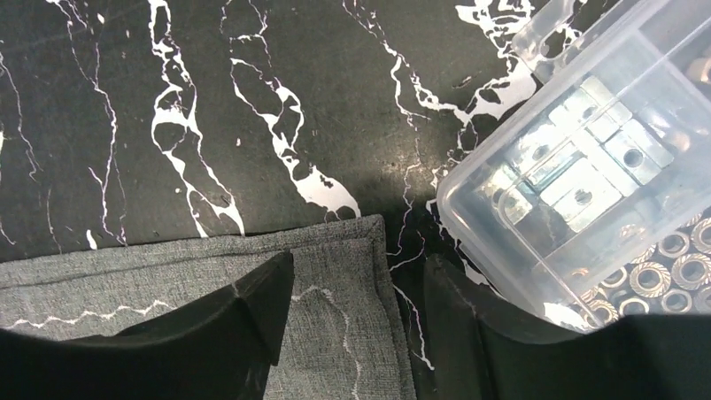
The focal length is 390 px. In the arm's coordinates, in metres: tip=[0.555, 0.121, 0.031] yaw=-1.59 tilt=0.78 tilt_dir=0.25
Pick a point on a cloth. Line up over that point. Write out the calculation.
Cloth: at (79, 294)
Going straight down, the gripper lands at: (364, 255)
Offset right in the image ≈ -0.152 m
Offset up in the image ≈ -0.029 m
Image right, in the arm's axes = (cos(yaw), sin(yaw)) = (cos(-1.59), sin(-1.59)) = (-0.019, -1.000)
Image up, in the arm's axes = (-sin(yaw), cos(yaw)) = (1.000, -0.019)
Move = offset right × image right + offset up × image up = -0.152 × (-0.019, -1.000) + (-0.029) × (1.000, -0.019) = (-0.026, 0.153) m
Goal = tip + move = (0.555, 0.121) + (-0.026, 0.153) = (0.529, 0.274) m
Distance to move = √((-0.026)² + 0.153²) = 0.155 m
Lined up before the move (within 0.02 m)? 0.155 ≥ 0.02, so no
